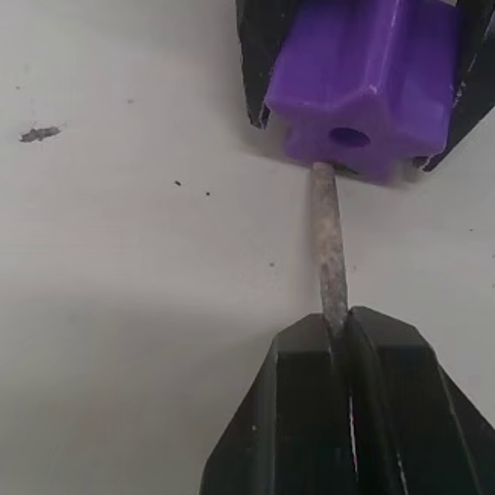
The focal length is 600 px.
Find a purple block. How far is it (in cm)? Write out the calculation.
Position in the image: (362, 87)
Opposite edges: (289, 36), (452, 79)
Span in the image = sqrt((452 - 289)^2 + (79 - 36)^2) = 169 px
Actual span ≈ 2.9 cm
Depth = focal length * actual span / span in the image = 600 * 2.9 / 169 = 10.3 cm
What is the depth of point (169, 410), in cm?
10.5
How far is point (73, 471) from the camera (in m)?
0.101
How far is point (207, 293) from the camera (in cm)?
11.2
